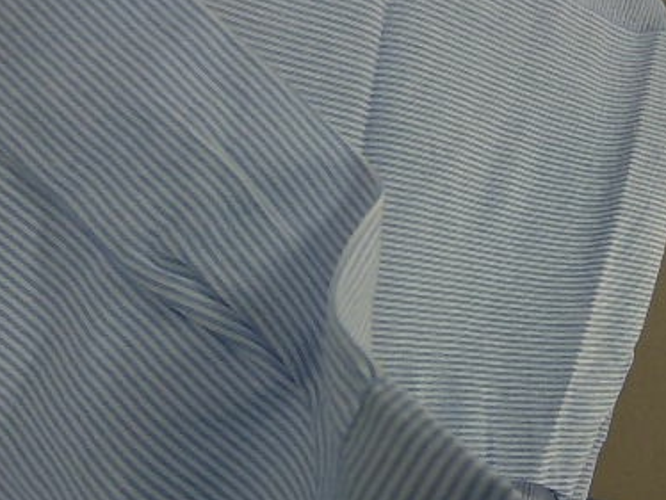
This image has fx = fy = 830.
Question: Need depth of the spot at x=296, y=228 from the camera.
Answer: About 268 mm.

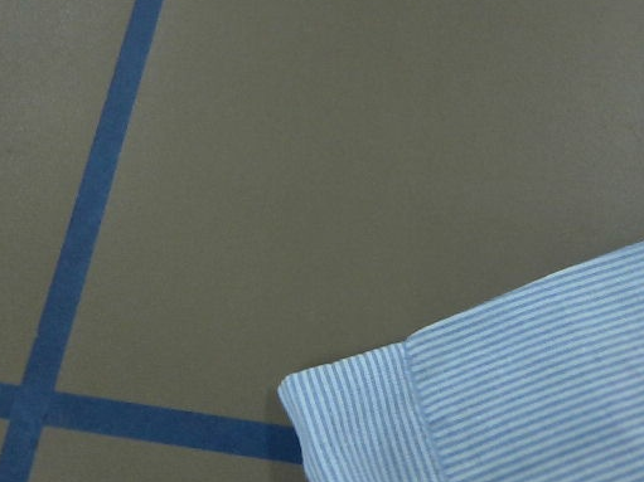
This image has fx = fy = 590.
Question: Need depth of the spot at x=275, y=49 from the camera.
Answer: About 216 mm.

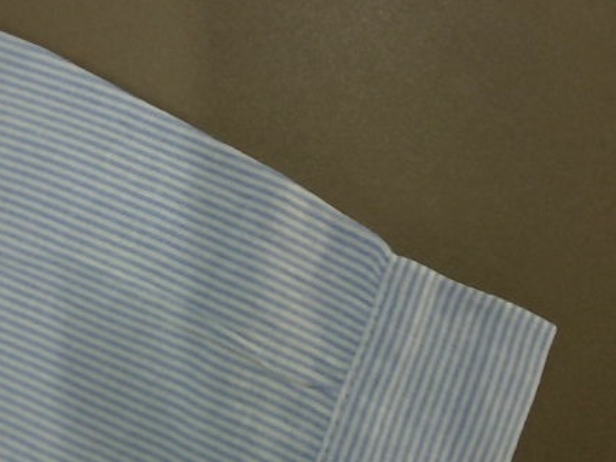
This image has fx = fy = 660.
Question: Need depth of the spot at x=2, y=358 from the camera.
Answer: About 170 mm.

